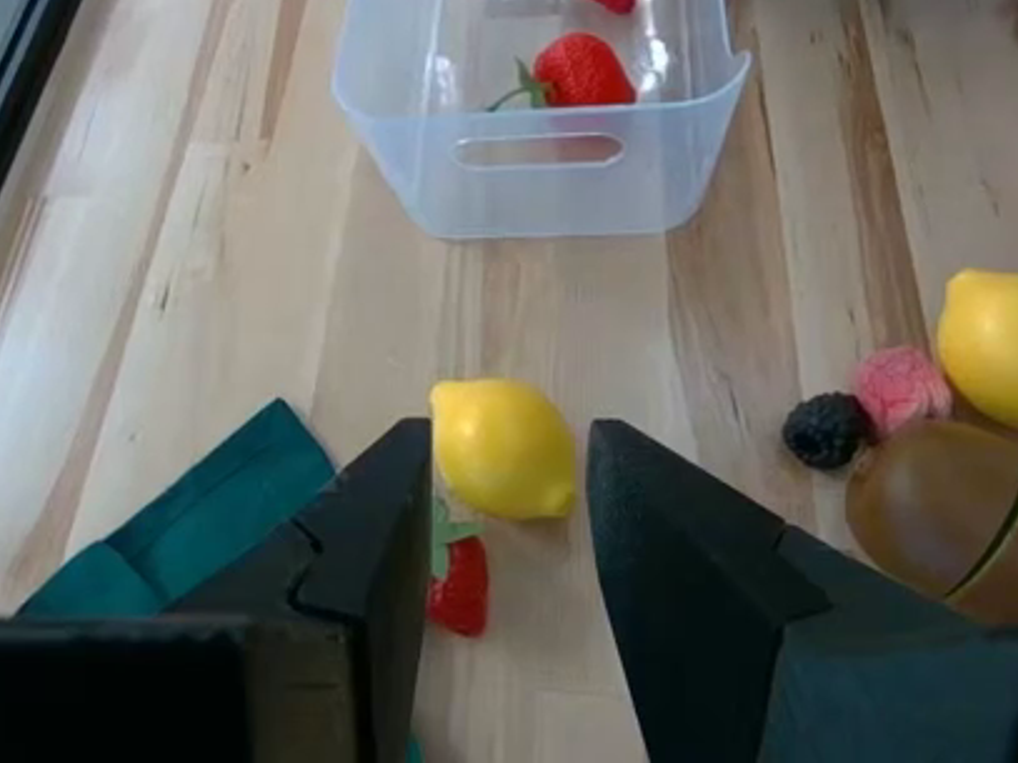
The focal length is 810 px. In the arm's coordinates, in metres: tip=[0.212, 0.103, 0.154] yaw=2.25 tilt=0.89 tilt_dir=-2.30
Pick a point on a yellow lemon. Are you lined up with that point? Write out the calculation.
Yellow lemon: at (503, 446)
Going straight down, the gripper lands at: (593, 649)
Error right in the picture ≈ -0.022 m
Error up in the picture ≈ 0.057 m
Picture right, in the arm's axes = (cos(yaw), sin(yaw)) = (cos(2.25), sin(2.25)) = (-0.628, 0.778)
Picture up, in the arm's axes = (-sin(yaw), cos(yaw)) = (-0.778, -0.628)
Move = error right * picture right + error up * picture up = -0.022 * (-0.628, 0.778) + 0.057 * (-0.778, -0.628) = (-0.031, -0.053) m
Target = tip + move = (0.212, 0.103) + (-0.031, -0.053) = (0.181, 0.050) m
Distance to move = sqrt((-0.031)^2 + (-0.053)^2) = 0.061 m
Lined up (within 0.02 m)? 0.061 >= 0.02, so no
